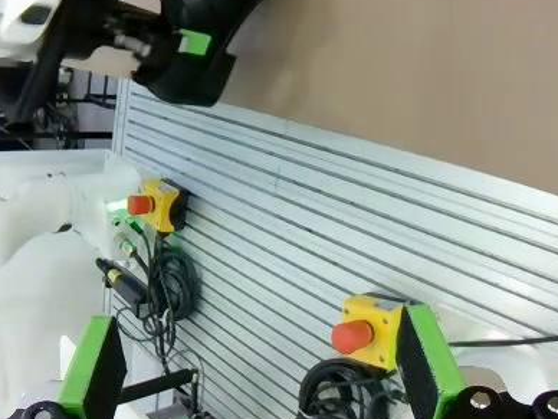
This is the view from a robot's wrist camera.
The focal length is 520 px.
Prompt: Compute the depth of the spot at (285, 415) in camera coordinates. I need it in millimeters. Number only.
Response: 830

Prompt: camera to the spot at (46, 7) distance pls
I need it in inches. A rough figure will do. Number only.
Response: 14

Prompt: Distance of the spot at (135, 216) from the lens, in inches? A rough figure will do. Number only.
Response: 39

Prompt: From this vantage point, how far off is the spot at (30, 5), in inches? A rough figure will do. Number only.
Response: 14

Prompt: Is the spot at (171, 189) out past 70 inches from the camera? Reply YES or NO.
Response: NO

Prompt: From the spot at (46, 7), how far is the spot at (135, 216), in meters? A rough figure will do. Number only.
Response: 0.66

